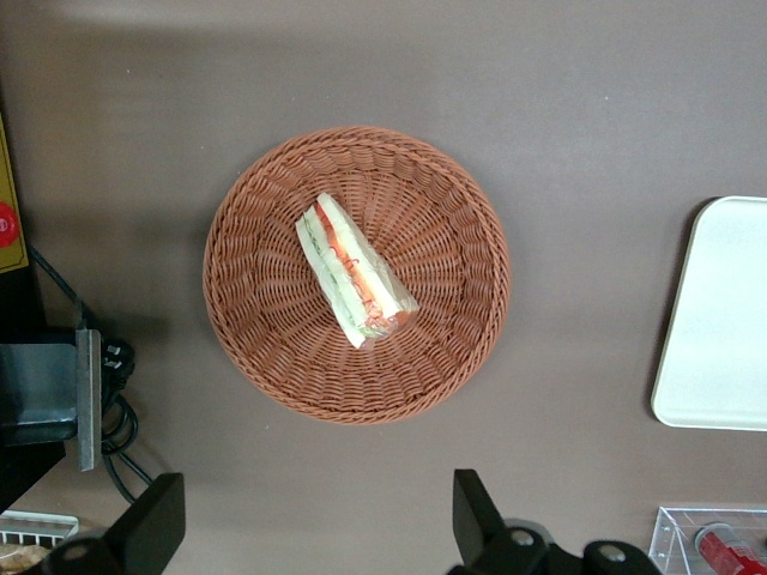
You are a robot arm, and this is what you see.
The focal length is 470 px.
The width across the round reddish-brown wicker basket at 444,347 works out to 0.290 meters.
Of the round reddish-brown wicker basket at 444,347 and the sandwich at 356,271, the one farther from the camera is the round reddish-brown wicker basket.
